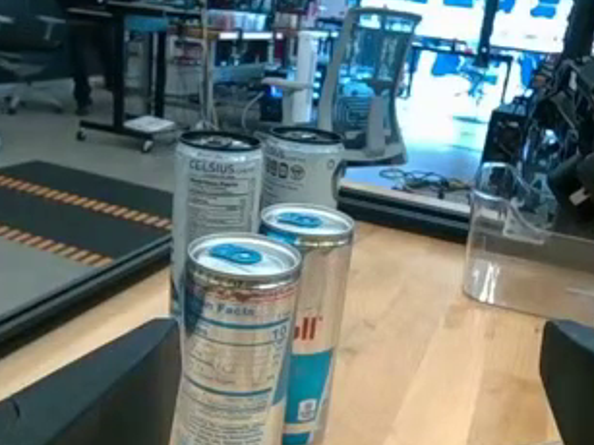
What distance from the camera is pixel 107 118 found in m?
4.253

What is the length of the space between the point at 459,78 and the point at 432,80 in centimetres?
16.1

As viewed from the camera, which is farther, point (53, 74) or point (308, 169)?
point (53, 74)

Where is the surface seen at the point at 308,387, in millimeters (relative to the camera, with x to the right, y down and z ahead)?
(7, 94, 353)

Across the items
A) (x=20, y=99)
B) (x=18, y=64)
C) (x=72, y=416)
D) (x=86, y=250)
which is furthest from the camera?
(x=20, y=99)

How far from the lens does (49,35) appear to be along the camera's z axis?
395.7 centimetres

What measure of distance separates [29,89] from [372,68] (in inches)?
126.46

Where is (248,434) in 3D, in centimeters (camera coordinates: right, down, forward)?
(-2.3, 10.1, 29.7)

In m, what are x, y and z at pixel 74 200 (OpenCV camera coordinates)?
(-1.024, -0.101, 2.924)

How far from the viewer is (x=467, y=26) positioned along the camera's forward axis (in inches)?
145.06

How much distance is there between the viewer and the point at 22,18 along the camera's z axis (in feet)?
12.683

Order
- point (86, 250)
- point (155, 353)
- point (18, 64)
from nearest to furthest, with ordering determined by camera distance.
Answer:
point (155, 353)
point (86, 250)
point (18, 64)

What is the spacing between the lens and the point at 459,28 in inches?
146.25

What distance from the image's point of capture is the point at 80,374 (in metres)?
0.080

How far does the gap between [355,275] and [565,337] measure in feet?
1.644

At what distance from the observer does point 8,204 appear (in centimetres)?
281.8

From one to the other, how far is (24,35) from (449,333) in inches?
157.46

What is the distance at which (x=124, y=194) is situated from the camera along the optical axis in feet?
10.104

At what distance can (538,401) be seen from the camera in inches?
16.71

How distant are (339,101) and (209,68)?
5.688 feet

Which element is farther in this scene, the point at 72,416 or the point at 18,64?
the point at 18,64

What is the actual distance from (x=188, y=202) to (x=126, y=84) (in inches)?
161.47

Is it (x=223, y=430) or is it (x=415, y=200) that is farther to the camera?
(x=415, y=200)
